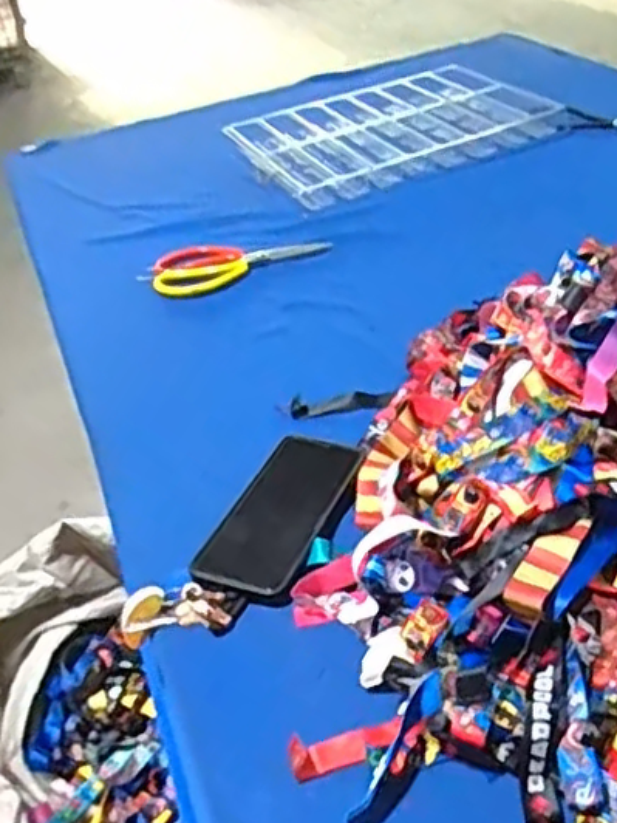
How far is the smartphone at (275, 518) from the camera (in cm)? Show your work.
Edge pixels: (335, 443), (230, 589)
Actual span parallel to the image plane: about 13.9 cm
Span in pixels = sqrt((335 - 230)^2 + (589 - 443)^2) = 180 px
Focal length: about 890 px
Distance from the camera = focal length * actual span / span in pixels = 890 * 13.9 / 180 = 68.7 cm
